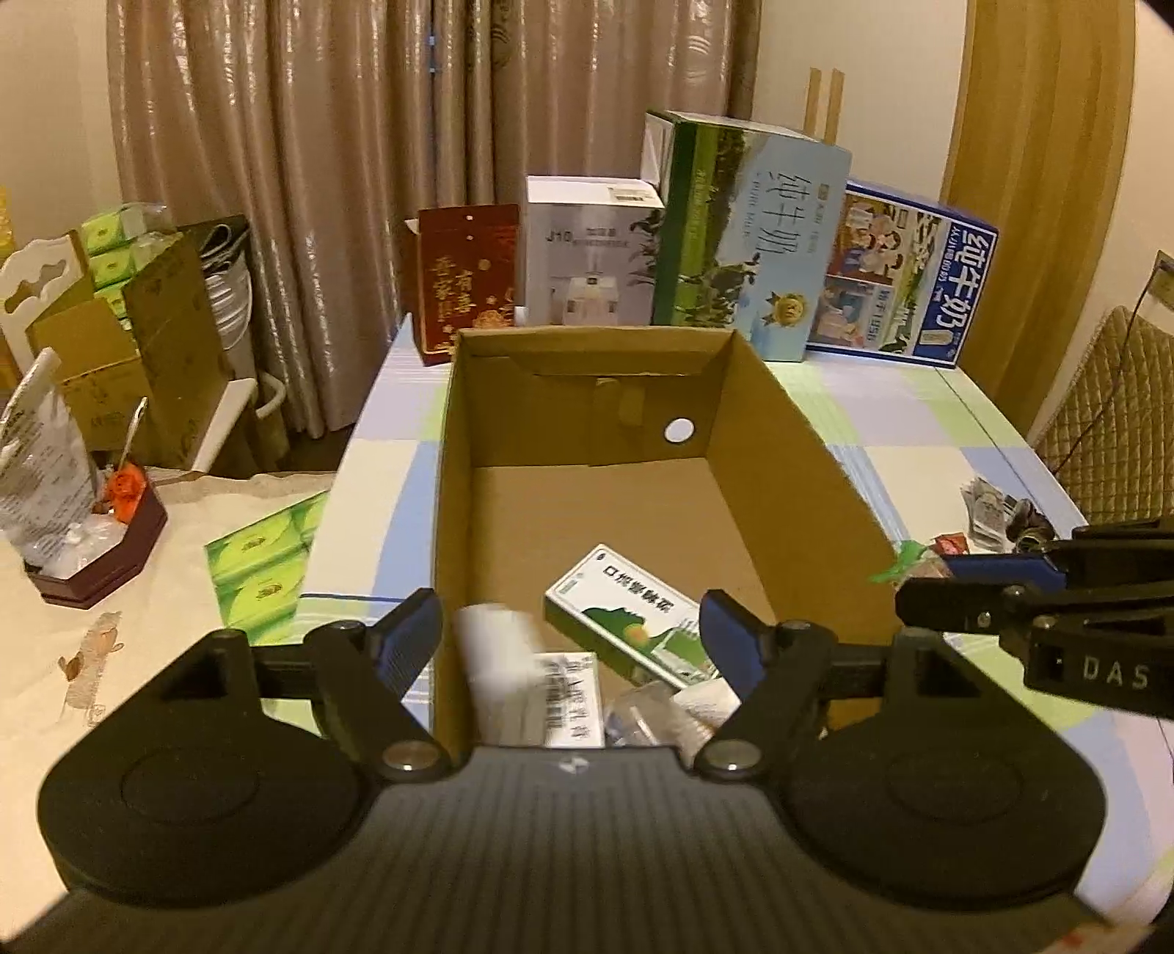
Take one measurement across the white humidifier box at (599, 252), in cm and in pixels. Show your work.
Physical size: about 14.2 cm
Opposite edges: (516, 249), (655, 255)
Size in the image = sqrt((655 - 516)^2 + (255 - 249)^2) = 139 px
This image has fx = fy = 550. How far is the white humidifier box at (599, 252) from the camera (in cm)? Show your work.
Depth = focal length * physical size / size in the image = 550 * 14.2 / 139 = 56.2 cm
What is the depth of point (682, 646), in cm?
30.4
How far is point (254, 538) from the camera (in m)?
0.612
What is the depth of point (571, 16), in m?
1.029
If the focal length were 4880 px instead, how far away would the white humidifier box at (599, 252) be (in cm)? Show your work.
Depth = focal length * physical size / size in the image = 4880 * 14.2 / 139 = 498.5 cm
